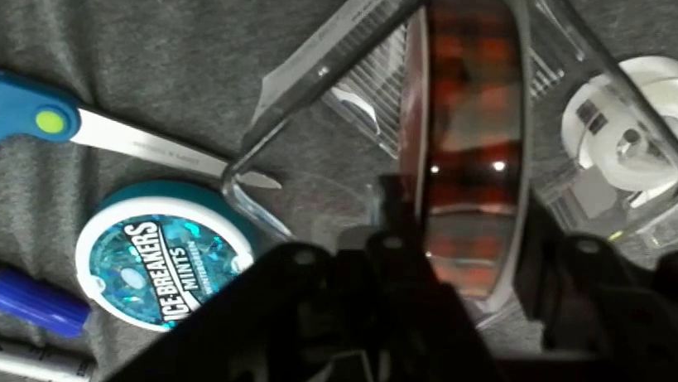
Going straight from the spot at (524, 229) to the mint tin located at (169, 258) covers 16.5cm.
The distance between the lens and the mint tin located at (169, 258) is 26.2cm.
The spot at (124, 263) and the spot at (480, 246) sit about 16.9cm from each other.
